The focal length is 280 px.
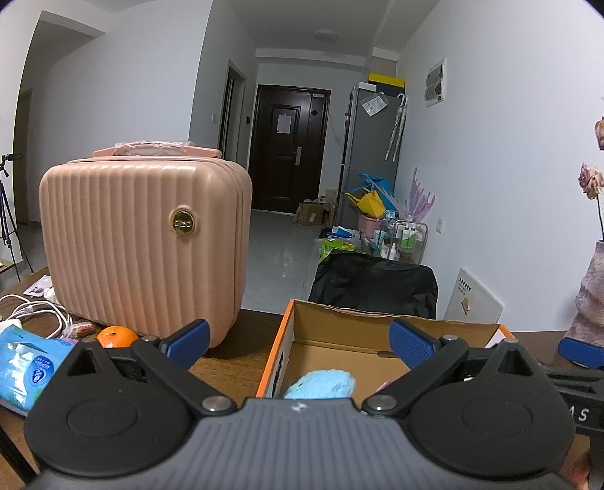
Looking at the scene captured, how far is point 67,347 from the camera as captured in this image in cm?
20.9

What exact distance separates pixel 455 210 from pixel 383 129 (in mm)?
1501

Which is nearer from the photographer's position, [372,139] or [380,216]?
[380,216]

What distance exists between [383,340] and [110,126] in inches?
119.45

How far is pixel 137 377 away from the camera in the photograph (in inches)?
3.17

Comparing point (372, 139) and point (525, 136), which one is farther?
point (372, 139)

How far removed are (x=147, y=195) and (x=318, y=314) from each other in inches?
10.10

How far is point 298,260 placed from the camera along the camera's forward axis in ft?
9.12

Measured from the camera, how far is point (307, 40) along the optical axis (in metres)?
3.09

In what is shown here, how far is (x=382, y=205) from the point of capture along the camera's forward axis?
236.3cm

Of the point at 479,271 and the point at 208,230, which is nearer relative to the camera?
the point at 208,230

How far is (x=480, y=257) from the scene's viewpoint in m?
1.12

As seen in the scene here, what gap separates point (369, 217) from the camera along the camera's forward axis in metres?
2.44

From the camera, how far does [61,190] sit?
25.4cm

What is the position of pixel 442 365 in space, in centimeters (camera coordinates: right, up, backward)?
(4.4, -3.5, -7.5)

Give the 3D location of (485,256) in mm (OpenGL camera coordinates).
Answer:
(838, -20, -1087)

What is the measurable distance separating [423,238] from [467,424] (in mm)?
1932

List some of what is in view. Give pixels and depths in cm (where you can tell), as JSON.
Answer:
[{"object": "blue tissue pack", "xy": [26, 369]}, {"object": "pink ribbed suitcase", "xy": [147, 245], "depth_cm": 27.6}]
